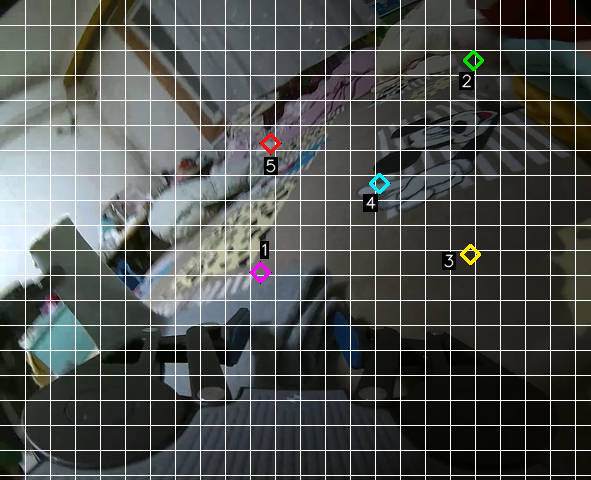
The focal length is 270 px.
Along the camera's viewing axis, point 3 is 136 mm out.
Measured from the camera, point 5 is 1203 mm away.
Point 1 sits 301 mm from the camera.
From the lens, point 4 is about 281 mm away.
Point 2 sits 184 mm from the camera.
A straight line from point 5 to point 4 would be 1031 mm long.
